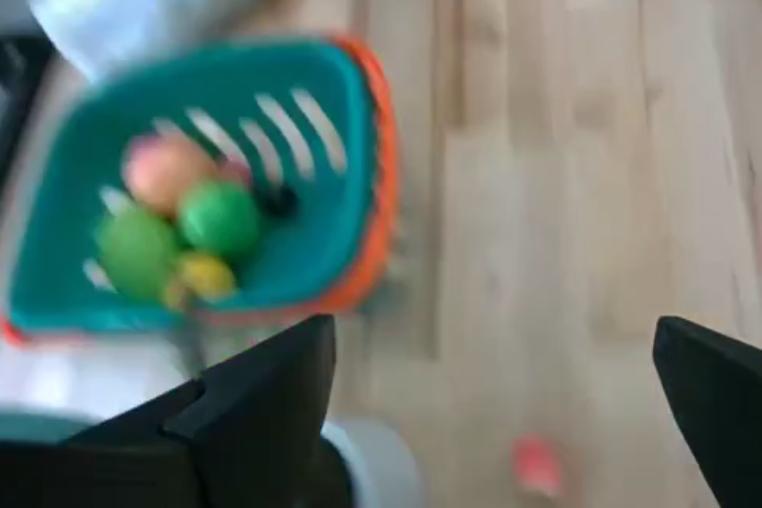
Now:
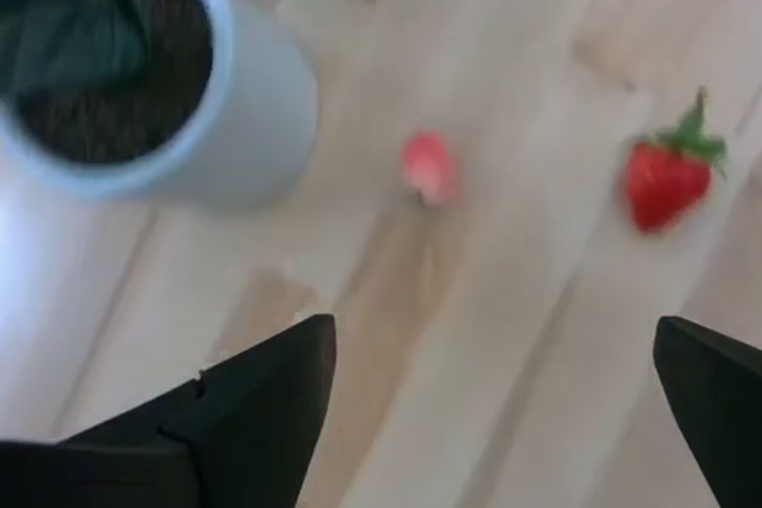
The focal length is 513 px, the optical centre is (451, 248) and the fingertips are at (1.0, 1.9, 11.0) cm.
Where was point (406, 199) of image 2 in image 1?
[533, 501]
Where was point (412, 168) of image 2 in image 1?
[527, 474]
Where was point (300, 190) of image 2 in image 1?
out of view
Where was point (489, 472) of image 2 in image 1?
out of view
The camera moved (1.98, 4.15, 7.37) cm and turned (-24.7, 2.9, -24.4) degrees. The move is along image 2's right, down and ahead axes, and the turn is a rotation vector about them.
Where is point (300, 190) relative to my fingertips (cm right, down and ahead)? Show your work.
Match in image 1: out of view, so can't triangulate
Depth by eye ≈ 23.6 cm
Right of the camera = (x - centre x) · depth / focal length = (300 - 451) · 23.6 / 513 = -6.9 cm
Down from the camera = (y - centre y) · depth / focal length = (190 - 248) · 23.6 / 513 = -2.7 cm
From the fingertips = (right, down, depth) - fingertips = (-6.9, -2.7, 23.6) - (1.0, 1.9, 11.0) = (-7.9, -4.6, 12.6) cm
Between the fingers? no
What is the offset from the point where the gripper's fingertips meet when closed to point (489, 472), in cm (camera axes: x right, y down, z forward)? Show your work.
Match in image 1: out of view, so can't triangulate
Depth by eye ≈ 22.1 cm
Right of the camera = (x - centre x) · depth / focal length = (489 - 451) · 22.1 / 513 = 1.6 cm
Down from the camera = (y - centre y) · depth / focal length = (472 - 248) · 22.1 / 513 = 9.6 cm
From the fingertips = (right, down, depth) - fingertips = (1.6, 9.6, 22.1) - (1.0, 1.9, 11.0) = (0.6, 7.7, 11.1) cm
Between the fingers? no
